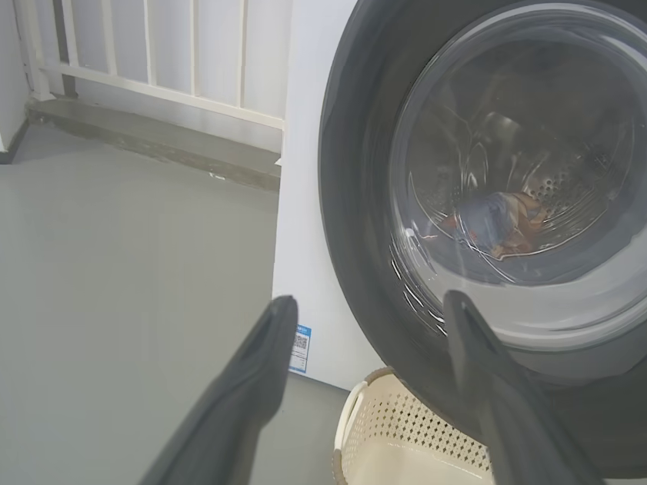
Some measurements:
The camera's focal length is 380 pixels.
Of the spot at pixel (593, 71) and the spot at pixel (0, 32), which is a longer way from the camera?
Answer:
The spot at pixel (0, 32).
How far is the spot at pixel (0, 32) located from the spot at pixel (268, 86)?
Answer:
About 88 cm.
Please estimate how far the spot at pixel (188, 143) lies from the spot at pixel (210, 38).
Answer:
About 38 cm.
